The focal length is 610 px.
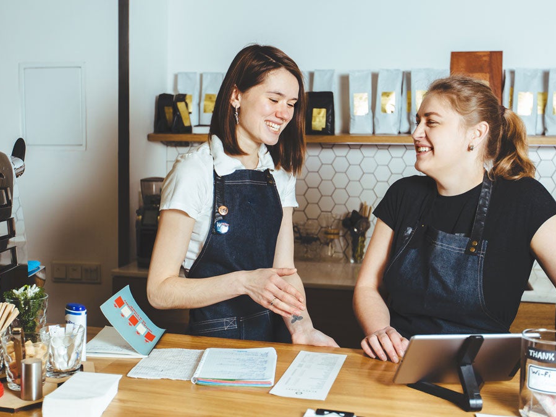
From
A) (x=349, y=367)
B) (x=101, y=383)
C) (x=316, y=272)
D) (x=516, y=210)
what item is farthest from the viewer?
(x=316, y=272)

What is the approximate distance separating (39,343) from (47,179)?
7.57ft

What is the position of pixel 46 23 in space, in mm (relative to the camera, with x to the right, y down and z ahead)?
(-1302, -1037, 3404)

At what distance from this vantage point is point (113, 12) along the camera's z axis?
332 centimetres

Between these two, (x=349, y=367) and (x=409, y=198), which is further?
(x=409, y=198)

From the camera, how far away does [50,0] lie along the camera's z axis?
3.38 metres

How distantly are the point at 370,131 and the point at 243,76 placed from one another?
138cm

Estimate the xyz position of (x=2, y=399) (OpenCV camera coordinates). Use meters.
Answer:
(-0.58, 0.40, 1.28)

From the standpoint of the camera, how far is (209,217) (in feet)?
6.43

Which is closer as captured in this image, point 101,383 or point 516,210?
point 101,383

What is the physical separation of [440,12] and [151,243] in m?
1.96

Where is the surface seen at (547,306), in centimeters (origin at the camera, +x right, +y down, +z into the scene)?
(117, 43, 267)

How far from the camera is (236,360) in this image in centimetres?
154

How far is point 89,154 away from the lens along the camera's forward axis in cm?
341

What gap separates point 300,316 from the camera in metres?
1.95

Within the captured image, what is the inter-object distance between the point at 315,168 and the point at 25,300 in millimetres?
2198

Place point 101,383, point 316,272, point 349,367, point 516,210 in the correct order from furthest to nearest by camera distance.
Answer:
point 316,272 → point 516,210 → point 349,367 → point 101,383

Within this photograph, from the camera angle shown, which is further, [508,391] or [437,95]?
[437,95]

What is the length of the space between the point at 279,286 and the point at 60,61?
2383 mm

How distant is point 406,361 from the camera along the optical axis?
1.33 meters

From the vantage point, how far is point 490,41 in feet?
10.5

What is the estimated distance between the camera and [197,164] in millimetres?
1931

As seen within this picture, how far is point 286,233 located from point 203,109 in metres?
1.46
